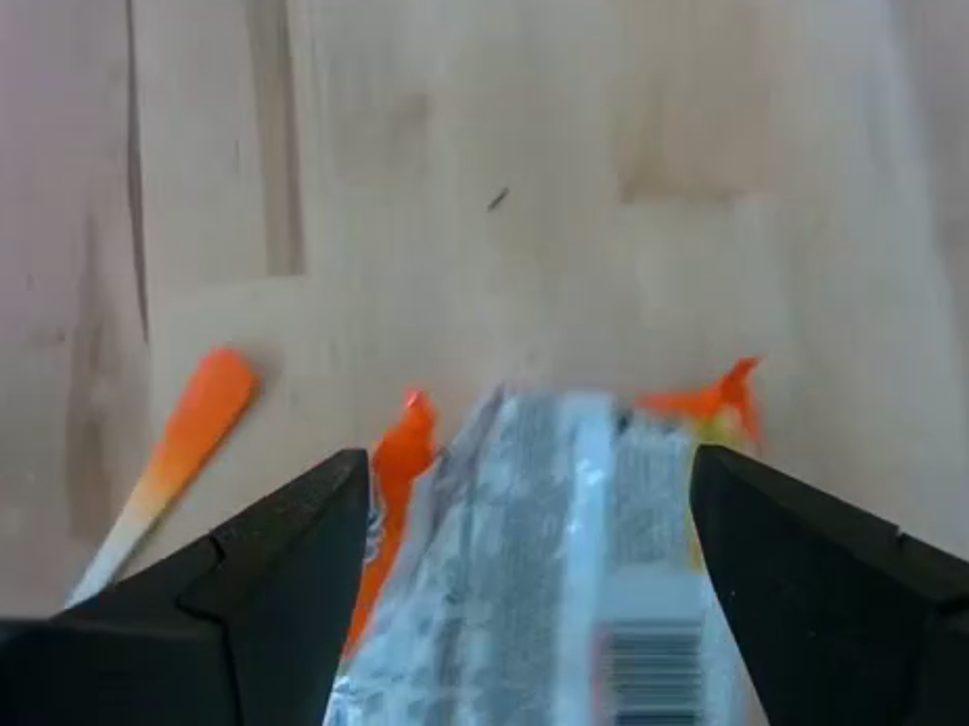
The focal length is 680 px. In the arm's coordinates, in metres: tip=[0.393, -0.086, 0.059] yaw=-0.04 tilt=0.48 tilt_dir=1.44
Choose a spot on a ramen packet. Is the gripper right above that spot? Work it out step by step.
Ramen packet: at (551, 580)
Spot straight below the gripper: (511, 466)
Error right in the picture ≈ 0.008 m
Error up in the picture ≈ -0.024 m
Picture right, in the arm's axes = (cos(yaw), sin(yaw)) = (cos(-0.04), sin(-0.04)) = (0.999, -0.040)
Picture up, in the arm's axes = (-sin(yaw), cos(yaw)) = (0.040, 0.999)
Move = error right × picture right + error up × picture up = 0.008 × (0.999, -0.040) + (-0.024) × (0.040, 0.999) = (0.007, -0.024) m
Goal = tip + move = (0.393, -0.086) + (0.007, -0.024) = (0.400, -0.110) m
Length of the move = √(0.007² + (-0.024)²) = 0.025 m
Lined up (within 0.02 m)? 0.025 ≥ 0.02, so no
